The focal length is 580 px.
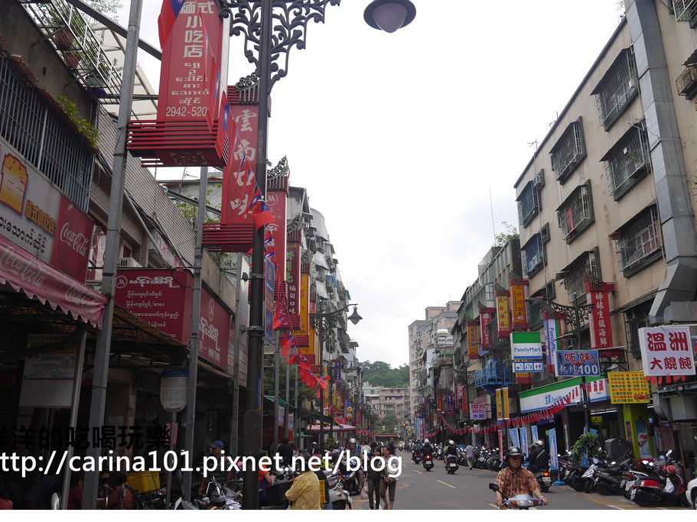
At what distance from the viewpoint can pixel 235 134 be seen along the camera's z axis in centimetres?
1234

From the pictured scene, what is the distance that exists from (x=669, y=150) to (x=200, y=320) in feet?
55.9

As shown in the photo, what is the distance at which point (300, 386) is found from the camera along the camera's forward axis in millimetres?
41734

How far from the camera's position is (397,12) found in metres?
9.17

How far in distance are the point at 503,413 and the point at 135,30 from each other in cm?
3614

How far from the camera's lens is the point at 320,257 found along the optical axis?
236 ft

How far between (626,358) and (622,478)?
835 centimetres

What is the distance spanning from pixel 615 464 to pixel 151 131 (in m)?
16.6

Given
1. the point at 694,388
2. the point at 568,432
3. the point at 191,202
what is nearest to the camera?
the point at 694,388

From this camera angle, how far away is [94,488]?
7.48 meters

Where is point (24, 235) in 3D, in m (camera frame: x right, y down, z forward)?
(-4.87, -0.39, 8.82)

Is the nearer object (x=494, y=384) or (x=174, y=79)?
(x=174, y=79)

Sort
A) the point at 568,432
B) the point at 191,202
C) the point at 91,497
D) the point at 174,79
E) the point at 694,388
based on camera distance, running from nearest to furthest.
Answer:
the point at 91,497
the point at 174,79
the point at 694,388
the point at 191,202
the point at 568,432

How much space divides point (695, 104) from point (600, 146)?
25.5 feet

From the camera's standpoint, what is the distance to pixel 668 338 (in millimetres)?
17009

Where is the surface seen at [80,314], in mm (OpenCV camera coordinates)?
(-3456, 691, 7575)

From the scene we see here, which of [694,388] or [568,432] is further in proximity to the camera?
[568,432]

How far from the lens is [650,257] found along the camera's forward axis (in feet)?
73.6

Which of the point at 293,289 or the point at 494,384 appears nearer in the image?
the point at 293,289

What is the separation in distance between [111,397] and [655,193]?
66.3 feet

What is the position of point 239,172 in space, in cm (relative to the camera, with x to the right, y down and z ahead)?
(-250, -203, 1338)

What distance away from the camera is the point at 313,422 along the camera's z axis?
5820 centimetres

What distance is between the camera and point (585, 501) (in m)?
16.8
